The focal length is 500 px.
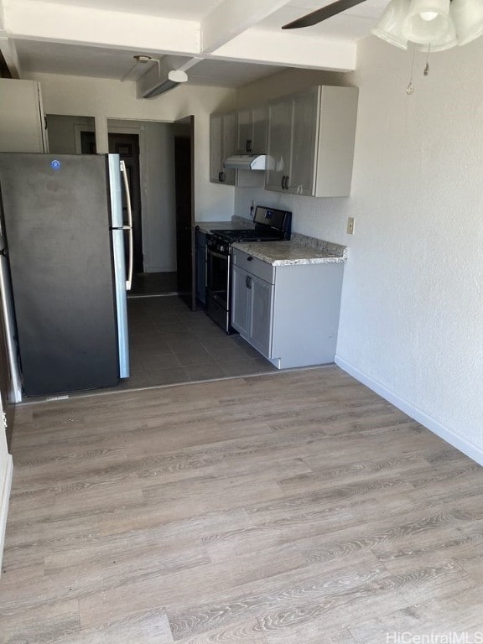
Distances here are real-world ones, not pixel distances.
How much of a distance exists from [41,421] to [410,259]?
257 cm

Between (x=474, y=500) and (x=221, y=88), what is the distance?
16.6 feet

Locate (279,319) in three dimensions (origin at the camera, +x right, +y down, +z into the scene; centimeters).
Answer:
(29, -2, 384)

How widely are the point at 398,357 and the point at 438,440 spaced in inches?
24.4

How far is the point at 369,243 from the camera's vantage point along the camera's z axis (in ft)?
11.8

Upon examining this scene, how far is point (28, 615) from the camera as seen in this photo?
1781 mm

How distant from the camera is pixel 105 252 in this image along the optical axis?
333cm

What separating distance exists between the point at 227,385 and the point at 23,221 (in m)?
1.79

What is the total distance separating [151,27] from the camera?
3127mm

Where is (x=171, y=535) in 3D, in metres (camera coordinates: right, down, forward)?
(-0.31, 0.94, 2.20)

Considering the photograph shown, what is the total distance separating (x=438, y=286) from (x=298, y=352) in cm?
134

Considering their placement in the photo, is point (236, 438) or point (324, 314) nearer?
point (236, 438)

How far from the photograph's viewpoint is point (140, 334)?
4777 mm

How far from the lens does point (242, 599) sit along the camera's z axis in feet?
6.14

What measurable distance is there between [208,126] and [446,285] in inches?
155

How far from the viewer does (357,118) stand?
3.61m

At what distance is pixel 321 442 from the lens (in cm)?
297

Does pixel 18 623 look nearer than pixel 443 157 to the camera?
Yes

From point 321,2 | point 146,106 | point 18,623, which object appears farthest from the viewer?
point 146,106

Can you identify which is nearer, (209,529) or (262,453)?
(209,529)

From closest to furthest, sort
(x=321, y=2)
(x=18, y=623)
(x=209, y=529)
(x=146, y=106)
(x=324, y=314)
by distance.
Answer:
(x=18, y=623)
(x=209, y=529)
(x=321, y=2)
(x=324, y=314)
(x=146, y=106)

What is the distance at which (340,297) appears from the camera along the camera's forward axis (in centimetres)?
402

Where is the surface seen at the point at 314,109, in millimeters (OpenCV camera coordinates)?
(521, -1527, 3568)
